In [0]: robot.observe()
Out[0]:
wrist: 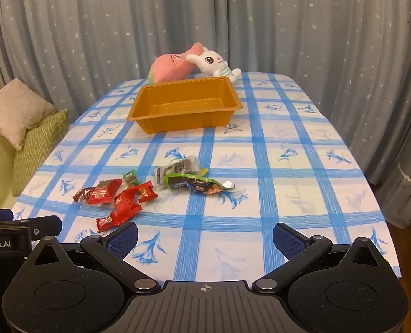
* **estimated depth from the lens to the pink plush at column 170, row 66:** 68.1 cm.
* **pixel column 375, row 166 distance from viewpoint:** 113.7 cm.
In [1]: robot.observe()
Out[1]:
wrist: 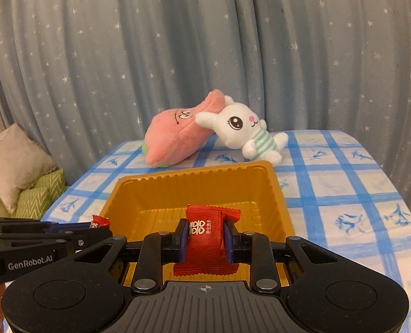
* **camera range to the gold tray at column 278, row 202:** 25.1 cm.
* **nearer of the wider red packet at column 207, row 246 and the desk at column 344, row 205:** The wider red packet.
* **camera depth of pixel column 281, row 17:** 44.0 cm.
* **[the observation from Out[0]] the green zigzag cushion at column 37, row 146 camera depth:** 79.9 cm.
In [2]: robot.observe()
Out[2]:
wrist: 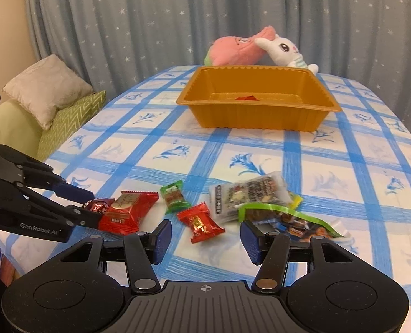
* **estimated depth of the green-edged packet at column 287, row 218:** 17.4 cm.
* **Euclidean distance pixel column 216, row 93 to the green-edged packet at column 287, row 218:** 38.5 cm.
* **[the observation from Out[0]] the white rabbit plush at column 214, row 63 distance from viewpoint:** 65.0 cm.
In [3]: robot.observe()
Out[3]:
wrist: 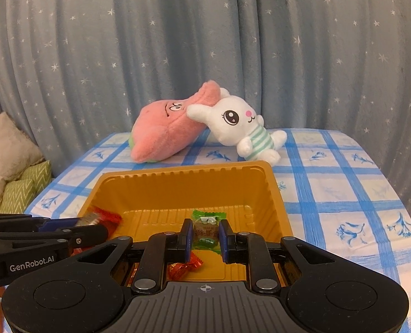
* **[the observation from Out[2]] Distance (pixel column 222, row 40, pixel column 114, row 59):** 69.9 cm.
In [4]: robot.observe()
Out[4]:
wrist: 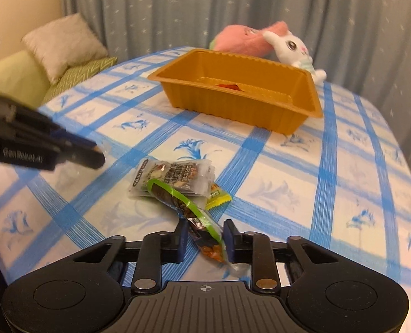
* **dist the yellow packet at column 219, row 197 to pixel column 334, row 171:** 18.3 cm.
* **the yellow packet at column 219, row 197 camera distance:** 20.2 cm.
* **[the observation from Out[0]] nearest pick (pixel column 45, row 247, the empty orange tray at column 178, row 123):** Pixel column 45, row 247.
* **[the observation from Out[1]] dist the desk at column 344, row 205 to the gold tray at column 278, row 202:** 15.9 cm.
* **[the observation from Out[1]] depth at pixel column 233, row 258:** 9.1 cm.
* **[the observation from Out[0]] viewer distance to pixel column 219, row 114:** 47.7 cm.
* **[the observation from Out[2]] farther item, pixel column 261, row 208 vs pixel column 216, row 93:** Pixel column 216, row 93.
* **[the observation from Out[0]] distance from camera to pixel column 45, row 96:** 102.2 cm.
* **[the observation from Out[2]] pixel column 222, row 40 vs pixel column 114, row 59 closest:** Pixel column 222, row 40.
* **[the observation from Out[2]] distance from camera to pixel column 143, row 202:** 22.0 cm.
